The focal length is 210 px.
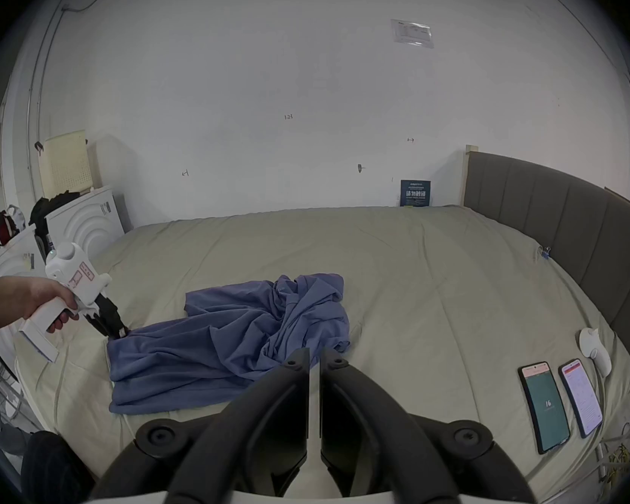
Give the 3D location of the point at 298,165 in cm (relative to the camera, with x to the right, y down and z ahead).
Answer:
(-8.3, -44.2, 103.3)

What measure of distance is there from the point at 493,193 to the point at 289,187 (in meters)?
0.987

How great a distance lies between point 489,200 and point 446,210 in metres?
0.223

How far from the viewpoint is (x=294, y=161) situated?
1023 mm

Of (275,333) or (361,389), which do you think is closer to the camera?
(361,389)

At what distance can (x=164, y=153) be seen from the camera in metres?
0.997

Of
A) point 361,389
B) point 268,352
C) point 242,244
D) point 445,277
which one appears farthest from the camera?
point 242,244

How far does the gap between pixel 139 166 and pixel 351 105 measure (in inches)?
52.95

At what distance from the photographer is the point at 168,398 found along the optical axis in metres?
0.219

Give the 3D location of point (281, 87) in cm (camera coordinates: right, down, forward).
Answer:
(-16.2, -80.9, 84.9)

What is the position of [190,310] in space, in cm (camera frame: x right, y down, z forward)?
(-25.9, 12.0, 38.5)

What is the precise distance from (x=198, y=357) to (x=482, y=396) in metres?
0.433

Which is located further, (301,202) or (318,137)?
(301,202)

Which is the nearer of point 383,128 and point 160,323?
point 160,323

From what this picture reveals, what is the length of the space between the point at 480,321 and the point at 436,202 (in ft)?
3.082

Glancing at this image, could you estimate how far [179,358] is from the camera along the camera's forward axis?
0.871 ft

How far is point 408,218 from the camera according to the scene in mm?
804

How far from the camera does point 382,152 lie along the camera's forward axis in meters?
0.980

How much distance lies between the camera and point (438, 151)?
37.15 inches

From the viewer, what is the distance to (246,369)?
0.884ft

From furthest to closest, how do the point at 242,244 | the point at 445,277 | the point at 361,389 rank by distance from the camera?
the point at 242,244 → the point at 445,277 → the point at 361,389

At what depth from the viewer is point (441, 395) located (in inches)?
8.61

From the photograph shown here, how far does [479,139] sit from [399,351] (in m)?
1.262
